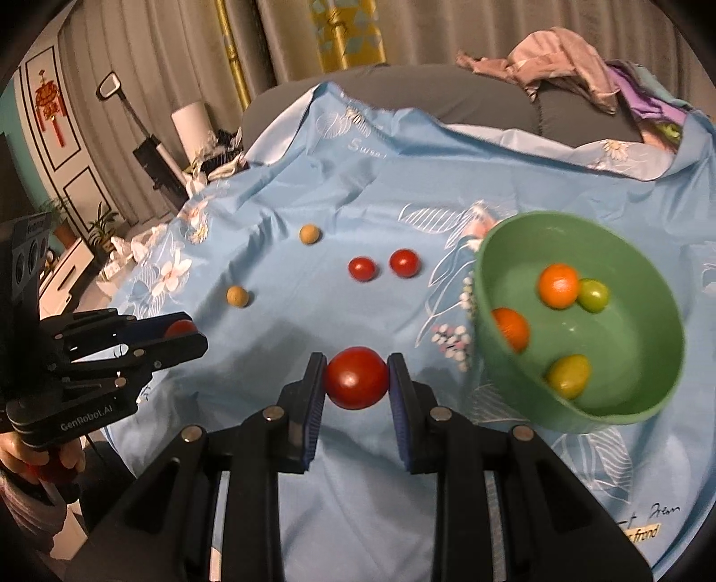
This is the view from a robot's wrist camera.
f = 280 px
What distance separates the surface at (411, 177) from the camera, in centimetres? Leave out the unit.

44.1

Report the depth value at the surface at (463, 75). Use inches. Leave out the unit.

16.7

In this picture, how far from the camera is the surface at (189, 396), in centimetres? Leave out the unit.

20.1

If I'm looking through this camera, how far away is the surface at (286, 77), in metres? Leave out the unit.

0.774

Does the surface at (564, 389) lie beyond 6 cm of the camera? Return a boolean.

true

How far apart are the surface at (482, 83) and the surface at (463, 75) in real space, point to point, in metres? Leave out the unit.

0.047

